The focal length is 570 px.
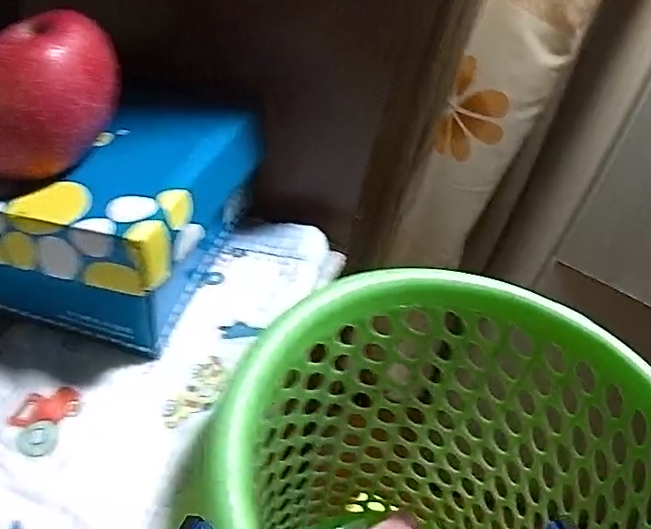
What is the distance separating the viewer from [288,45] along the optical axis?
338 mm

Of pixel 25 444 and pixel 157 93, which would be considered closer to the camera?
pixel 25 444

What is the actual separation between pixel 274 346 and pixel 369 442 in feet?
0.521

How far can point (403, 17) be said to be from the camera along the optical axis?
311 mm

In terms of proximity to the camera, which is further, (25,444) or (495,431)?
(495,431)

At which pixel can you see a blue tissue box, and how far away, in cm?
(71, 223), 24.3 cm

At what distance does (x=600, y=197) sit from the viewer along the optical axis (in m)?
0.553

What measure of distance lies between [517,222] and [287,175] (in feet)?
1.729

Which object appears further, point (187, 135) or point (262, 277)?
point (262, 277)

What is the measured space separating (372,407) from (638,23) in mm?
504

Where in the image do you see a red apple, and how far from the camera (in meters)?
[41,93], 0.235 meters

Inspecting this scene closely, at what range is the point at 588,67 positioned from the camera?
2.031ft

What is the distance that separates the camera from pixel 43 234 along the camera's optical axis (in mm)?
247

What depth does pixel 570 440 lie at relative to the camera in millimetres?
331

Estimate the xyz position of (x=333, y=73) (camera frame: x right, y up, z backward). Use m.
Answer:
(0.003, 0.120, -0.342)

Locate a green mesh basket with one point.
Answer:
[403, 297]

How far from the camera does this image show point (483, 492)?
386mm

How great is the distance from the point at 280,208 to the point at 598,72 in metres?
0.455

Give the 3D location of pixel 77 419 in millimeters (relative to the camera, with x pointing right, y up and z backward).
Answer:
(-125, -72, -257)

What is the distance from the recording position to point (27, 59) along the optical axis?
23.2 cm
